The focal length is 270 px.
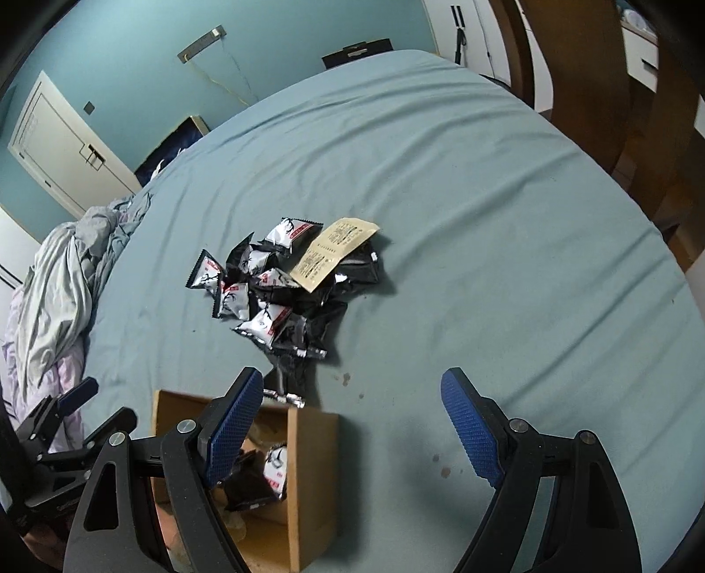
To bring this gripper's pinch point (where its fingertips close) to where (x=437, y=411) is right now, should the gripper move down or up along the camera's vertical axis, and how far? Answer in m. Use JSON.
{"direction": "down", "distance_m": 0.053}

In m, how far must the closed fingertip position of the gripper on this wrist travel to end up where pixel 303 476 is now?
0.091

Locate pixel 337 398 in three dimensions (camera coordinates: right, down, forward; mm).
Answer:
(-13, 90, 234)

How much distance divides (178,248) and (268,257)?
28.6 centimetres

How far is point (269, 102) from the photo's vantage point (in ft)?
2.249

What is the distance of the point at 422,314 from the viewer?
0.780ft

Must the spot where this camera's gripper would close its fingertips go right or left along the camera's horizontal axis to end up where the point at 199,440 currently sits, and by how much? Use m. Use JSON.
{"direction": "left", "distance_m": 0.049}

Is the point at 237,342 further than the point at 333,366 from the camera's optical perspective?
Yes

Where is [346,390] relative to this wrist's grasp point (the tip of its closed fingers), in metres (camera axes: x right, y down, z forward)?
(-0.006, 0.045, 0.105)

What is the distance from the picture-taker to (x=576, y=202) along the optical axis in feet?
0.722

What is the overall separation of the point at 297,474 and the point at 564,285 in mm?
268

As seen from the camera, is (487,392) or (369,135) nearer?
(487,392)

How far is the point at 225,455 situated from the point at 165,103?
2.141m

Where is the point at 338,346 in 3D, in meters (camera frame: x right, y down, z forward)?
(-0.013, 0.045, 0.255)

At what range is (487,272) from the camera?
23.0 cm

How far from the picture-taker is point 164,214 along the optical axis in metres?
0.564

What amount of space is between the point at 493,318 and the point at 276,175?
403 mm

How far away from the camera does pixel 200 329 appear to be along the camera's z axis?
1.072ft

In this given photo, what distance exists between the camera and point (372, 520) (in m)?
0.171

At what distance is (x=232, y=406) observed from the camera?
0.085m

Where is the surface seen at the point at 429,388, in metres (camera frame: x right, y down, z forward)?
(0.063, 0.073, 0.208)

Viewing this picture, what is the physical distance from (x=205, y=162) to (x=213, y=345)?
59.4 cm

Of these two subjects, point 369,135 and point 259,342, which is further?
point 369,135

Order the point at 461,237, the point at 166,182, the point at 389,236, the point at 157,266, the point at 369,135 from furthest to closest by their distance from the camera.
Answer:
1. the point at 166,182
2. the point at 157,266
3. the point at 369,135
4. the point at 389,236
5. the point at 461,237

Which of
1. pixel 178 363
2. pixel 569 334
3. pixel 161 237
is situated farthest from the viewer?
pixel 161 237

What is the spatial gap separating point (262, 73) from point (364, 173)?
1.629 meters

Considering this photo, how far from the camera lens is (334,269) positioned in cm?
25.7
